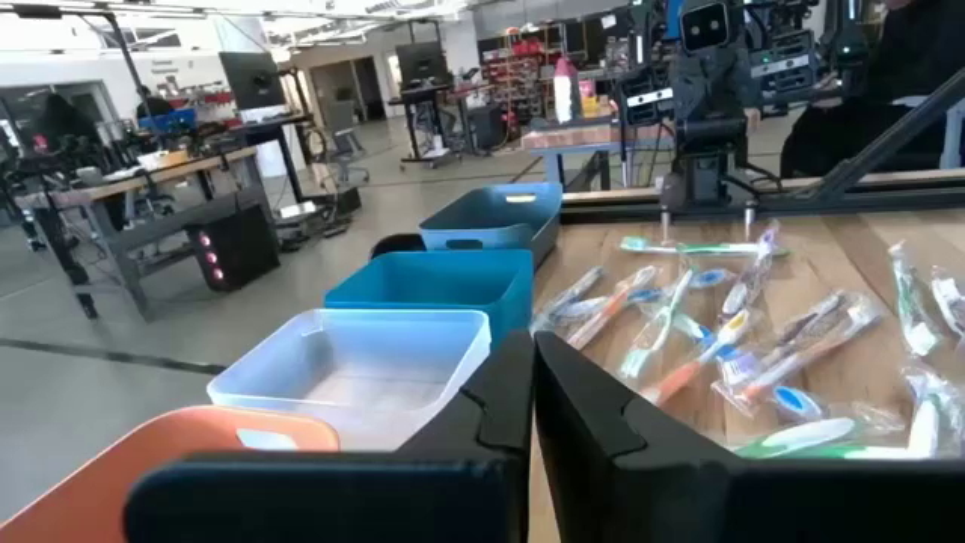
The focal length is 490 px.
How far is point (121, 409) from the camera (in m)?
2.177
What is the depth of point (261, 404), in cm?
32.9
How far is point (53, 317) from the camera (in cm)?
348.3
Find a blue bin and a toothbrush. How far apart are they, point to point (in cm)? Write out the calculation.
Blue bin: at (433, 279), depth ≈ 55.8 cm
Toothbrush: at (682, 376), depth ≈ 37.4 cm
Gap in the image plane ≈ 22.3 cm
Depth gap = 55.8 - 37.4 = 18.4 cm
Distance = √(gap in the image plane² + depth gap²) = √(22.3² + 18.4²) = 28.9 cm
